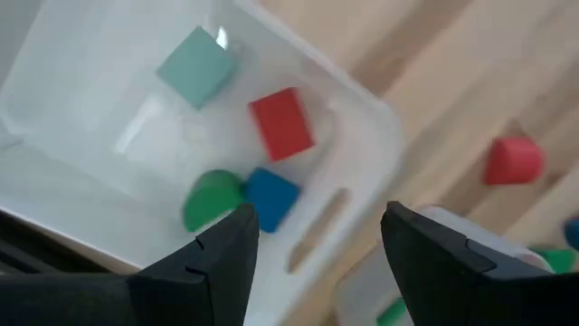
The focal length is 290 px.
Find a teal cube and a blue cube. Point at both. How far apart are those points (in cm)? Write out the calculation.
Teal cube: at (196, 66), depth: about 17.9 cm
Blue cube: at (270, 196), depth: about 18.8 cm
Difference across the image: about 9.2 cm
Depth difference = 18.8 - 17.9 = 0.9 cm
Straight-line distance = sqrt(difference across the image^2 + depth difference^2) = sqrt(9.2^2 + 0.9^2) = 9.2 cm
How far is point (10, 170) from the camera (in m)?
0.156
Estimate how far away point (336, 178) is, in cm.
21.7
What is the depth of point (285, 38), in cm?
18.2
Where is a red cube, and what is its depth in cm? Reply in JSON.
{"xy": [281, 122], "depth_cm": 17.5}
